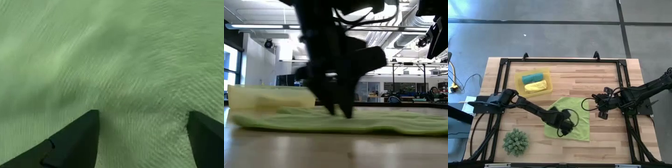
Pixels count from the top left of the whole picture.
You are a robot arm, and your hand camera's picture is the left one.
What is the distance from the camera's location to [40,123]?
107mm

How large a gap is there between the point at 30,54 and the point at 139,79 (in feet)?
0.16

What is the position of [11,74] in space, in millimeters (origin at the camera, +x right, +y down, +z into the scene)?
(-45, -4, 109)

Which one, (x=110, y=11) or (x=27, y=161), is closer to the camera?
(x=27, y=161)

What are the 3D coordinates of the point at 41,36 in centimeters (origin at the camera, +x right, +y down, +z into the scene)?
(-3.1, -2.2, 10.7)

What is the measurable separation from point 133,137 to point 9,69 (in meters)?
0.06

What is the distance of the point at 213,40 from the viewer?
0.317ft

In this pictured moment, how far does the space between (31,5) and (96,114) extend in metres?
0.06

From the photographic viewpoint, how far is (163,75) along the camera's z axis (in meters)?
0.10

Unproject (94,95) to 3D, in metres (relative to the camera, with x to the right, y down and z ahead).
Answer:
(-0.007, 0.005, 0.103)

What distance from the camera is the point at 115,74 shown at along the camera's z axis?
102mm

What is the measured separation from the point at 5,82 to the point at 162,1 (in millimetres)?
79

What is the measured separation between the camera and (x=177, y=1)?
0.10 meters

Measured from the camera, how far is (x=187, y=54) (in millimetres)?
98

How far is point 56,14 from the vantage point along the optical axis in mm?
106

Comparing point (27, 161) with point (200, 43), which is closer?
point (27, 161)

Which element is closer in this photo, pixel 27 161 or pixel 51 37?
pixel 27 161

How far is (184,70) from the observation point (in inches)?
3.87

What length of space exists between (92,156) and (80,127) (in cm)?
1.5

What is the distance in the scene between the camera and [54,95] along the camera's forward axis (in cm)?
10.6

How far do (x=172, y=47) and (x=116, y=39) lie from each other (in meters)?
0.02
